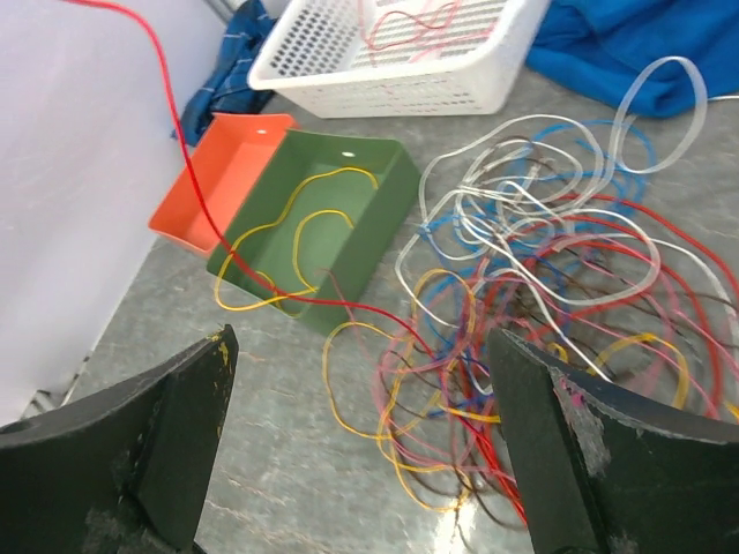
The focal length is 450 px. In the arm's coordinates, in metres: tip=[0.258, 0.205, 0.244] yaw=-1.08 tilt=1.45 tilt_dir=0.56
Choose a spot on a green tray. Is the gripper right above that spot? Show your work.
Green tray: at (352, 253)
Going straight down, the gripper lands at: (528, 457)
Gap right in the image ≈ -0.114 m
Gap up in the image ≈ 0.187 m
Image right, in the arm's axes = (cos(yaw), sin(yaw)) = (cos(-1.08), sin(-1.08)) = (0.471, -0.882)
Image up, in the arm's axes = (-sin(yaw), cos(yaw)) = (0.882, 0.471)
Move = gap right * image right + gap up * image up = -0.114 * (0.471, -0.882) + 0.187 * (0.882, 0.471) = (0.111, 0.189) m
New position = tip + move = (0.258, 0.205) + (0.111, 0.189) = (0.369, 0.394) m
Distance to move = sqrt(0.111^2 + 0.189^2) = 0.219 m
Lined up (within 0.02 m)? 0.219 >= 0.02, so no
